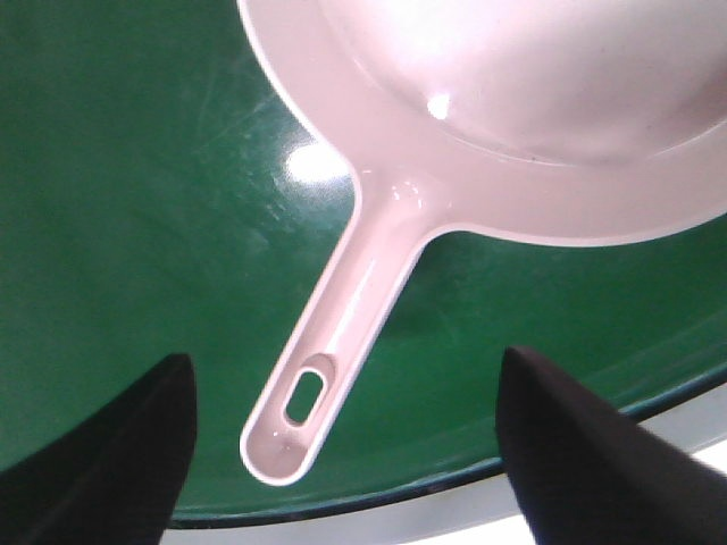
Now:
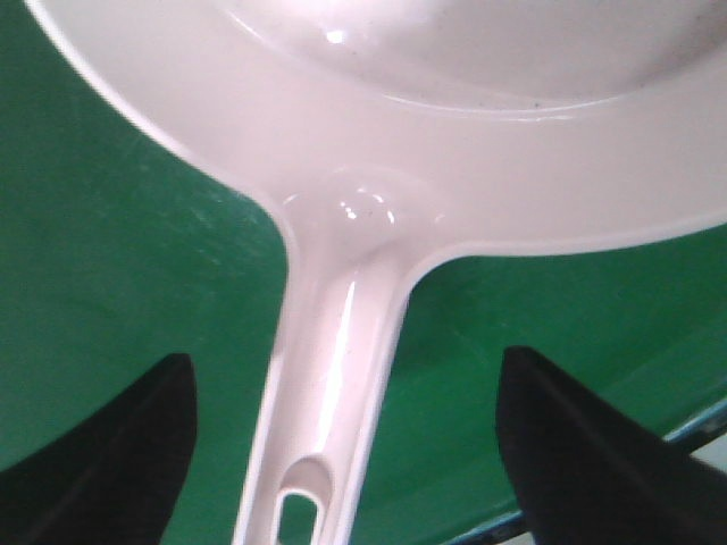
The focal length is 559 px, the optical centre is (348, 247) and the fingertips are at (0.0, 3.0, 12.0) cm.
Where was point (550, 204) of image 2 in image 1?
[523, 212]
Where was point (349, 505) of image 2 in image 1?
[341, 394]
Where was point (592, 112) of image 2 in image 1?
[565, 171]
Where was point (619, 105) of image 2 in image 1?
[583, 170]
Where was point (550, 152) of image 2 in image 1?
[532, 186]
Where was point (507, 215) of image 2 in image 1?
[496, 212]
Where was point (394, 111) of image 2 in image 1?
[439, 138]
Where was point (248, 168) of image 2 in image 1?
[343, 145]
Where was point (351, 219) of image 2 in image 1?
[396, 199]
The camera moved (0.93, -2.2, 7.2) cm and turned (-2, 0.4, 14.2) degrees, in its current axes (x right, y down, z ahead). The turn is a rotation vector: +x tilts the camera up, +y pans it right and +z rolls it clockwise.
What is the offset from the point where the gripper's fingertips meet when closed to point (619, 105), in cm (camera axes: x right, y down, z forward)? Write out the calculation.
In image 1: (583, 170)
Lens distortion: small
Without the rotation = (583, 170) rotated by (2, -0.4, -14.2) degrees = (552, 95)
Shift in x = 552 - 619 = -67 px
Pixels from centre = 552 - 348 = 204 px
Depth = (focal length · move right - pixels from centre · move ahead) / shift = (559 · 0.93 - 204 · 7.2) / (-67) = (519.87 - 1468.8) / (-67) = -948.93 / (-67) = 14.2 cm
Right of the camera = (x - centre x) · depth / focal length = (619 - 348) · 14.2 / 559 = 6.9 cm
Down from the camera = (y - centre y) · depth / focal length = (105 - 247) · 14.2 / 559 = -3.6 cm
Offset = (right, down, depth) - fingertips = (6.9, -3.6, 14.2) - (0.0, 3.0, 12.0) = (6.9, -6.6, 2.2) cm
Between the fingers? no
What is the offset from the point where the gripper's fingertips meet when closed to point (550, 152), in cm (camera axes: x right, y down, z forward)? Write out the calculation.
In image 1: (532, 186)
Lens distortion: small
Without the rotation = (532, 186) rotated by (2, -0.4, -14.2) degrees = (506, 123)
Shift in x = 506 - 550 = -44 px
Pixels from centre = 506 - 348 = 158 px
Depth = (focal length · move right - pixels from centre · move ahead) / shift = (559 · 0.93 - 158 · 7.2) / (-44) = (519.87 - 1137.6) / (-44) = -617.73 / (-44) = 14.0 cm
Right of the camera = (x - centre x) · depth / focal length = (550 - 348) · 14.0 / 559 = 5.1 cm
Down from the camera = (y - centre y) · depth / focal length = (152 - 247) · 14.0 / 559 = -2.4 cm
Offset = (right, down, depth) - fingertips = (5.1, -2.4, 14.0) - (0.0, 3.0, 12.0) = (5.1, -5.4, 2.0) cm
Between the fingers? no
